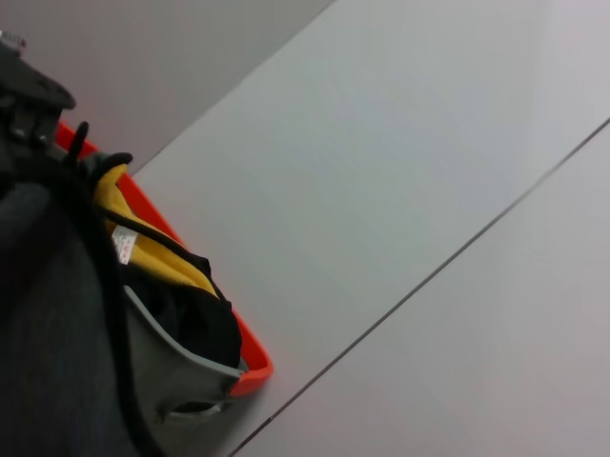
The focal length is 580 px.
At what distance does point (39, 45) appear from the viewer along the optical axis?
60.9cm

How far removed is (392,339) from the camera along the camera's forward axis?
0.59 metres

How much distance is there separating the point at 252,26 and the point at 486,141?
33.0cm

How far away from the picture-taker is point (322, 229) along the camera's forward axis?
0.66 meters

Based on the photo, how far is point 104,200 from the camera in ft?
1.57

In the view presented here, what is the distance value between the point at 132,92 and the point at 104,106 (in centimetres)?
3.6

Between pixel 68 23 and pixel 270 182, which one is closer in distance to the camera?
pixel 68 23

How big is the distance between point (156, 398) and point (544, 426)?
0.34 meters

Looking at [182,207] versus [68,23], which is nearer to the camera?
[68,23]

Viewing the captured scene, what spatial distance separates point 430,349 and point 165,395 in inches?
10.47

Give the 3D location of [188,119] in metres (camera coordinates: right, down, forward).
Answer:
(-0.165, -0.149, 0.776)

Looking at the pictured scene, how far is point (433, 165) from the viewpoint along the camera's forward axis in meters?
0.65

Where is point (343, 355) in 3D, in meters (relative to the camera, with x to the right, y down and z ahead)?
(0.034, 0.131, 0.605)

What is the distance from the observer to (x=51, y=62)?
62.9cm

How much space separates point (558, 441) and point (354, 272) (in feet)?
0.82

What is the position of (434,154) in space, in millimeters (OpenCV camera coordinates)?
(138, -86, 651)

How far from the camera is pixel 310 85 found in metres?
0.74

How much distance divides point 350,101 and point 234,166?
166 mm

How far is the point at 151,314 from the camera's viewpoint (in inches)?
16.96

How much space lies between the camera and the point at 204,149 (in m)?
0.76

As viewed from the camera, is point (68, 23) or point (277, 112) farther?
point (277, 112)
